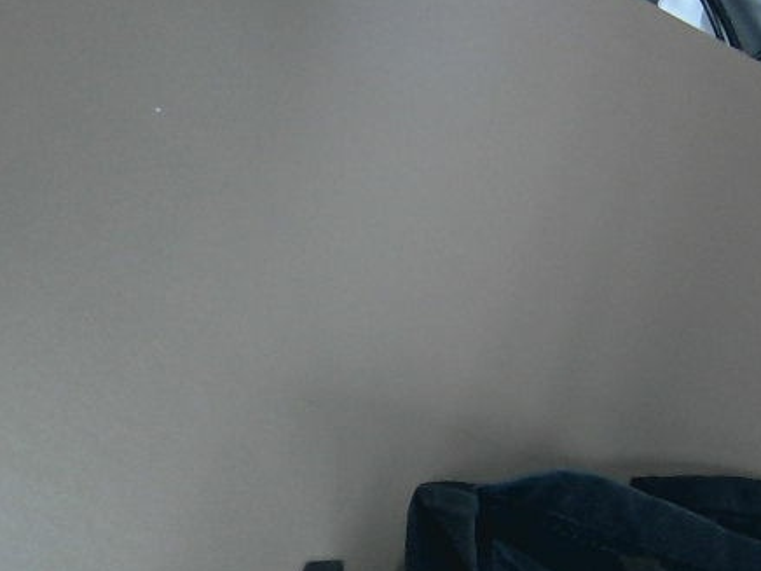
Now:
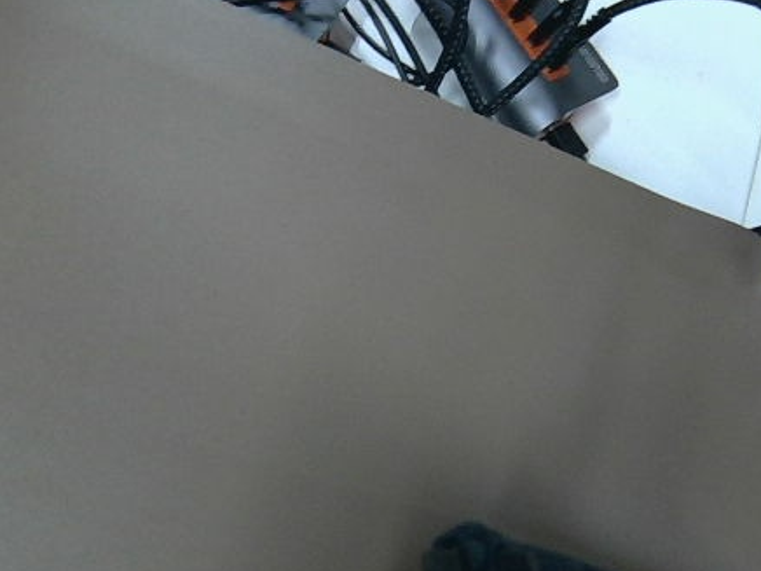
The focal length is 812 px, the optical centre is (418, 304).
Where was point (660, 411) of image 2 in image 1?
out of view
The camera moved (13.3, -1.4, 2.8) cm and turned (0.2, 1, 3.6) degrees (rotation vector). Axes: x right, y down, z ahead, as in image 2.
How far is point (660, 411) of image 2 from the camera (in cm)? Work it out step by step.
Match in image 1: out of view, so can't triangulate
Estimated depth ≈ 27.1 cm
